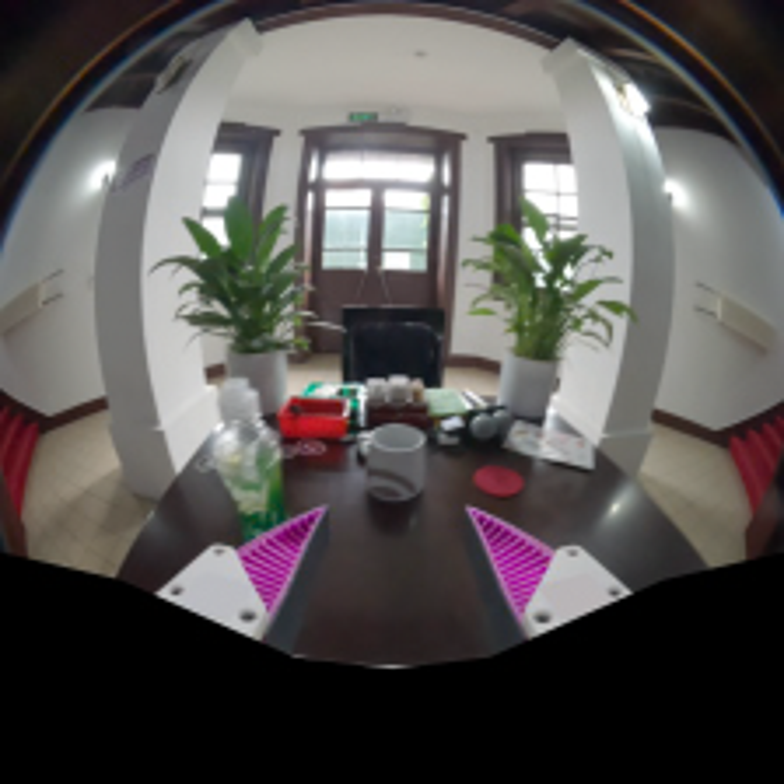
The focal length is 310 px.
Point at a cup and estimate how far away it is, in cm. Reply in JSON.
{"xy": [397, 460], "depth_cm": 42.6}
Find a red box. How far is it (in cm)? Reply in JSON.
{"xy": [316, 421], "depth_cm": 59.3}
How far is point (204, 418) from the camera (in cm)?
143.7
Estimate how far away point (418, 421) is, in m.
0.668
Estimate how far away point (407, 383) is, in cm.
71.3
